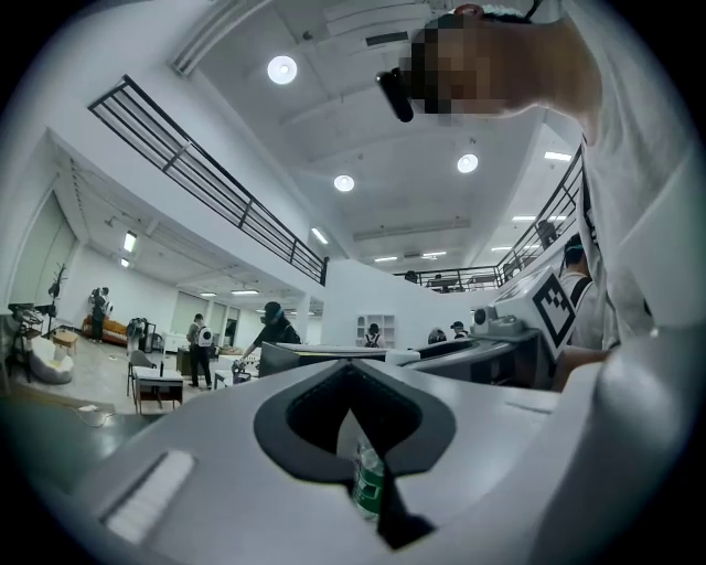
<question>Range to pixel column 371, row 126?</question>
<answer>Relative to the camera, pixel column 371, row 126 sits at a depth of 328.5cm.</answer>
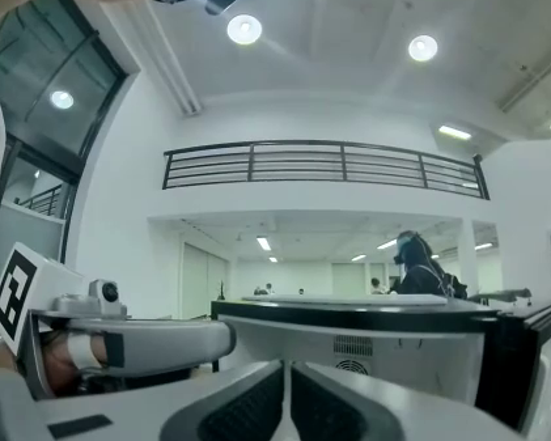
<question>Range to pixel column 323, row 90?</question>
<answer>Relative to the camera, pixel column 323, row 90 sits at a depth of 378.3cm.</answer>
